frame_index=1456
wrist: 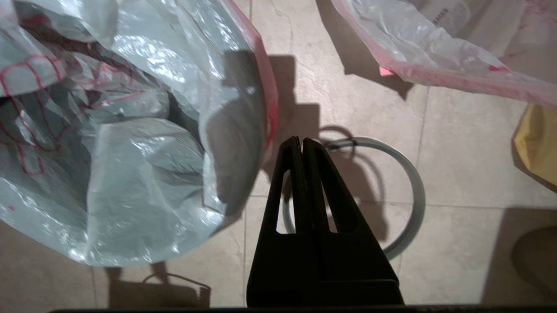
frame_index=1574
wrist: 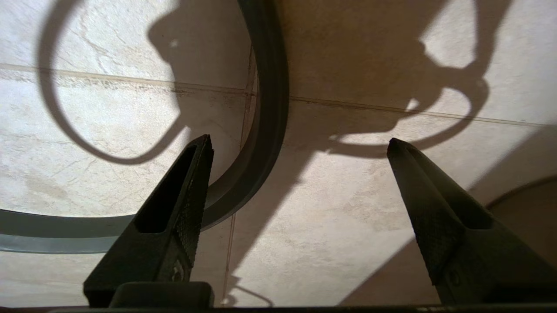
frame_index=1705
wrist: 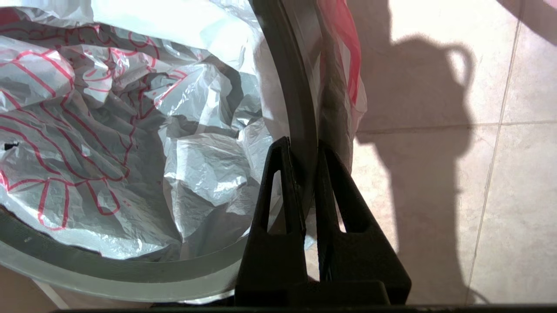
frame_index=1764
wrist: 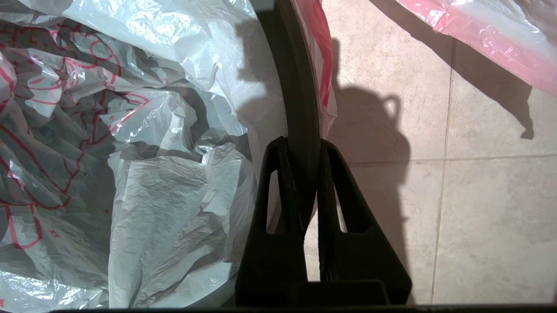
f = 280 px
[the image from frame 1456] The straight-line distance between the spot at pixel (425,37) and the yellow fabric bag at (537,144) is 29.9 cm.
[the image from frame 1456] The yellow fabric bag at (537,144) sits 44.5 cm from the camera.
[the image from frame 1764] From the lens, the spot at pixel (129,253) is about 18.5 cm away.
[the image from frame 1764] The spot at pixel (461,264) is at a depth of 41.8 cm.
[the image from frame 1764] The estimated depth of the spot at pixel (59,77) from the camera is 20.7 cm.
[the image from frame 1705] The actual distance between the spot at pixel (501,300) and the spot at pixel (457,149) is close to 31.0 cm.
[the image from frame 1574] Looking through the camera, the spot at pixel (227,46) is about 11.4 cm away.
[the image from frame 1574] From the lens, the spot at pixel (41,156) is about 15.1 cm away.
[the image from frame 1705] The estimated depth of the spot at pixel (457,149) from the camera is 36.2 cm.
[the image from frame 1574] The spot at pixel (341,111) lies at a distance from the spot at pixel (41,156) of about 16.4 cm.
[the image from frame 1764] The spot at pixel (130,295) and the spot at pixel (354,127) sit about 30.1 cm from each other.
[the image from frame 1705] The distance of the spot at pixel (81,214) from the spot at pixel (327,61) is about 20.3 cm.
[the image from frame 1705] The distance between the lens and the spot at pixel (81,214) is 20.3 cm.
